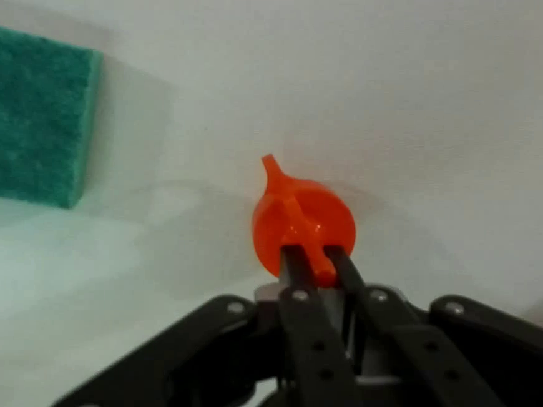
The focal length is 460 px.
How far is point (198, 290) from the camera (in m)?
0.219
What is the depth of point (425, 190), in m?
0.216
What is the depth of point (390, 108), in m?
0.202
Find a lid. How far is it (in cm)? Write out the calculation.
Position in the image: (303, 218)
Opposite edges: (254, 210), (355, 235)
Apparent size = √((355 − 254)² + (235 − 210)²) = 104 px
Real size ≈ 4.3 cm
Distance from the camera = focal length × real size ÷ apparent size = 460 × 4.3 ÷ 104 = 19.0 cm
